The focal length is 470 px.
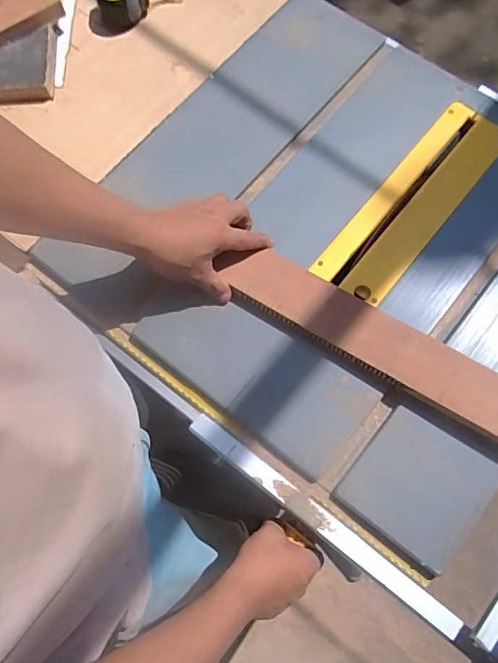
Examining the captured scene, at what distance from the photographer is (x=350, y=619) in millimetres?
1147

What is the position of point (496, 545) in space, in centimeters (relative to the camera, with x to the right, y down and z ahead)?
(68.2, 59.1, 121.0)

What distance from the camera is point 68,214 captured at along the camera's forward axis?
44.3 centimetres

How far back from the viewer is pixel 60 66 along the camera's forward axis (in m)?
0.737

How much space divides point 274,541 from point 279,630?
820mm

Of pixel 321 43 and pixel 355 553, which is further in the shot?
pixel 321 43

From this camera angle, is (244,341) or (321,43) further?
(321,43)

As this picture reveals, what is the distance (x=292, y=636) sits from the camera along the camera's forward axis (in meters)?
1.102

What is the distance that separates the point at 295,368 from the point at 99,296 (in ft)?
0.838

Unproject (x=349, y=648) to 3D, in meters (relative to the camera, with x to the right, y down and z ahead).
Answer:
(0.258, 0.812, 1.101)

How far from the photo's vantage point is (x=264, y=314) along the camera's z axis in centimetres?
56.8

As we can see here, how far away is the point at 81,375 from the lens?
0.971 feet

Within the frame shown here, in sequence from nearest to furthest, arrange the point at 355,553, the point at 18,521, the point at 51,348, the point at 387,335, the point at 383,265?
the point at 18,521 < the point at 51,348 < the point at 355,553 < the point at 387,335 < the point at 383,265

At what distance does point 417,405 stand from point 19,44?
728 mm

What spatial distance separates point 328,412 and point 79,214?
12.67 inches

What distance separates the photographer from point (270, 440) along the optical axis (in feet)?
1.675

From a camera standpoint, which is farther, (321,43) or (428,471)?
(321,43)

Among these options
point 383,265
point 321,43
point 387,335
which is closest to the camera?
point 387,335

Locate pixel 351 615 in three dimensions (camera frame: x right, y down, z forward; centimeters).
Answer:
(27.2, 75.4, 115.4)

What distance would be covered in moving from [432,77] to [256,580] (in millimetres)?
697

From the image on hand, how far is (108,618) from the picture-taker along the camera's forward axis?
378 mm

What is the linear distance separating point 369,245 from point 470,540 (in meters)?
1.070

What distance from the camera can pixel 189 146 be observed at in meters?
0.681
